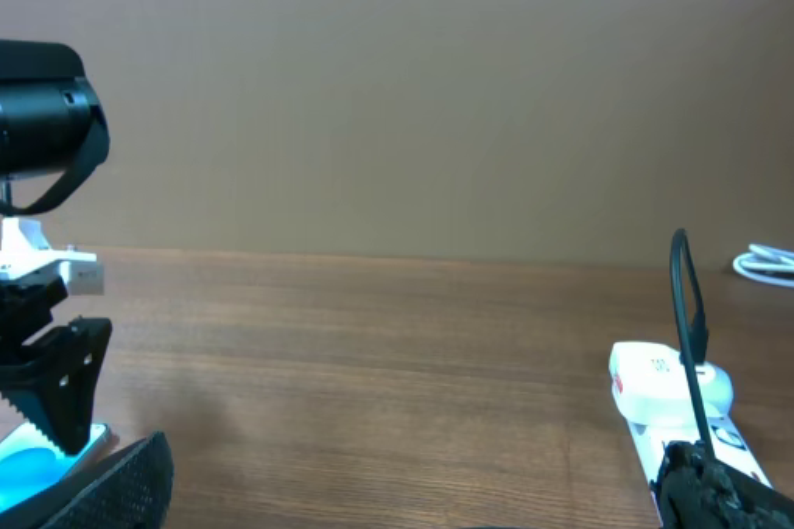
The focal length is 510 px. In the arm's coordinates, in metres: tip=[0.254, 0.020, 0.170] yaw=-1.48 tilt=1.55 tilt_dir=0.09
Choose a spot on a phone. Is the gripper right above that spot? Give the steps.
Phone: pixel (24, 465)
Going straight down, the gripper lands: below the picture
Gap right in the picture ~ -0.250 m
Gap up in the picture ~ 0.162 m
Picture right, in the arm's axes = (cos(yaw), sin(yaw)) = (cos(-1.48), sin(-1.48)) = (0.091, -0.996)
Picture up, in the arm's axes = (-sin(yaw), cos(yaw)) = (0.996, 0.091)
Move = gap right * picture right + gap up * picture up = -0.250 * (0.091, -0.996) + 0.162 * (0.996, 0.091) = (0.139, 0.264) m
New position = tip + move = (0.254, 0.020) + (0.139, 0.264) = (0.393, 0.284) m
Length of the move = sqrt(0.139**2 + 0.264**2) = 0.298 m
Lined up (within 0.02 m)? 0.298 >= 0.02, so no
